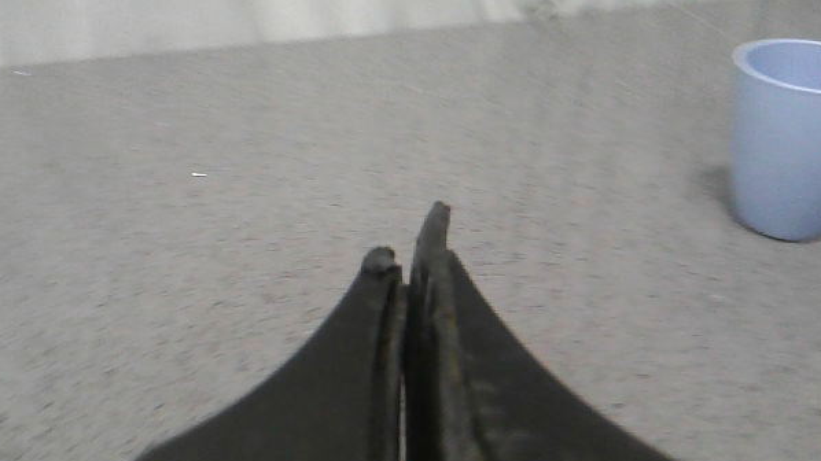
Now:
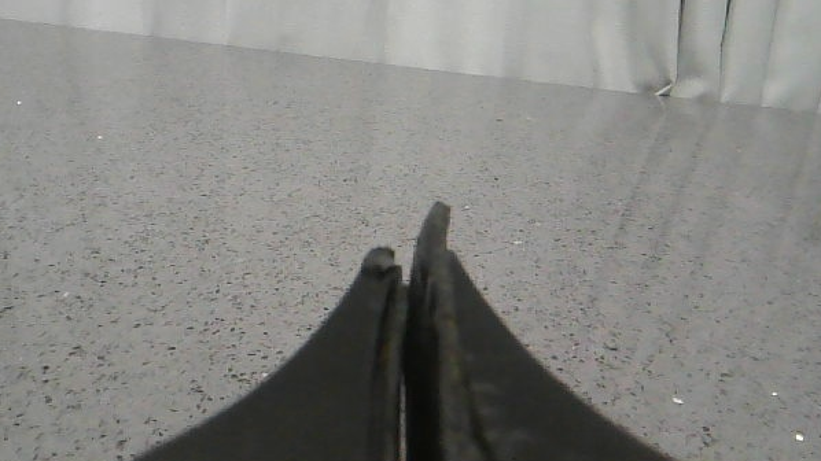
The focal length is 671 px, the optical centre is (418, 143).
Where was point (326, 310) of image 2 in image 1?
hidden
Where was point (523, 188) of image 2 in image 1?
[415, 192]
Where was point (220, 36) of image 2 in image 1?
[80, 51]
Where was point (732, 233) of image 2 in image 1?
[611, 199]
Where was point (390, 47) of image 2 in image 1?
[265, 24]
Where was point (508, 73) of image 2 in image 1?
[392, 24]
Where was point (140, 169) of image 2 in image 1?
[20, 279]
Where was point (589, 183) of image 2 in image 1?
[478, 166]
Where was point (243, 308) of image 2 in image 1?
hidden
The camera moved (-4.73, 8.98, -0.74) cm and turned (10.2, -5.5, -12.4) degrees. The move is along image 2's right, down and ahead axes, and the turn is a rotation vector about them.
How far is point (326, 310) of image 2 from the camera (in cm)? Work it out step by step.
Match in image 1: hidden, so can't triangulate
Estimated depth ≈ 29.6 cm
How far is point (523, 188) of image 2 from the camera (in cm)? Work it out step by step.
Match in image 1: (415, 192)
Lens distortion: small
Without the rotation = (415, 192) rotated by (-10.2, 5.5, 12.4) degrees = (456, 320)
Shift in y = 320 - 188 = 132 px
Pixels from centre = 320 - 143 = 177 px
Depth = (focal length × move down - pixels from centre × move ahead) / shift = (671 × 8.98 - 177 × (-0.74)) / 132 = (6025.58 - (-130.98)) / 132 = 6156.56 / 132 = 46.6 cm
